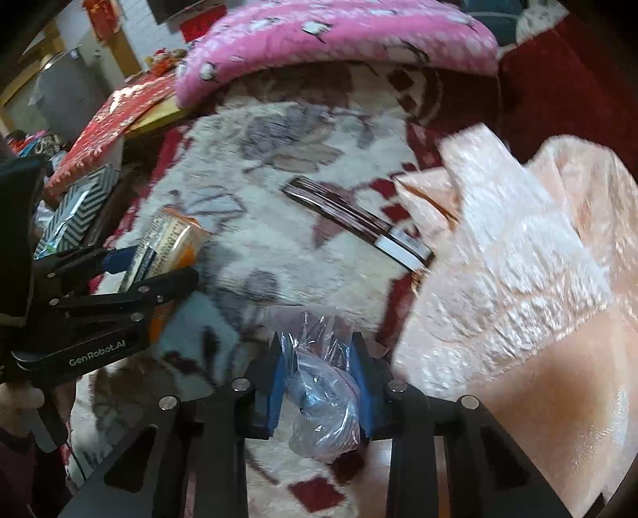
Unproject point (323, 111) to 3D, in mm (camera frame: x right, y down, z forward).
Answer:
(10, -202, 254)

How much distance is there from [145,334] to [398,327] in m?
0.15

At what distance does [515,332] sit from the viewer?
0.241 feet

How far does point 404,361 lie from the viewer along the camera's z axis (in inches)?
4.76

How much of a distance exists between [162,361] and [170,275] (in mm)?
71

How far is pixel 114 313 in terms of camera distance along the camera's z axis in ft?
0.33

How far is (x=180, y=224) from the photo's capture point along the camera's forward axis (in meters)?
0.15

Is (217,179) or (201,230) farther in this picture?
(217,179)

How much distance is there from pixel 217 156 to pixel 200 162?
0.90 inches

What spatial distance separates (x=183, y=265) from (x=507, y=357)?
0.632ft

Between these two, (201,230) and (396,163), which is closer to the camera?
(201,230)

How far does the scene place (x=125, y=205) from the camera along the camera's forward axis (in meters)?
0.29

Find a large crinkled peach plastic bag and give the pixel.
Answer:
(518, 239)

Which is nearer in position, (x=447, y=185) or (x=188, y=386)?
(x=188, y=386)

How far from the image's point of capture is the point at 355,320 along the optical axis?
6.09 inches

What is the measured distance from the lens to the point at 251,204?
0.21 meters

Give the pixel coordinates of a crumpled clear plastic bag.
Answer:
[323,395]

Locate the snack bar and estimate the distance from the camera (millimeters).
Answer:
[351,219], 196 millimeters

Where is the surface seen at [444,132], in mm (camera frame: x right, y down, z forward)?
(158, -175, 233)

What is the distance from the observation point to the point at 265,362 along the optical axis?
0.302 feet
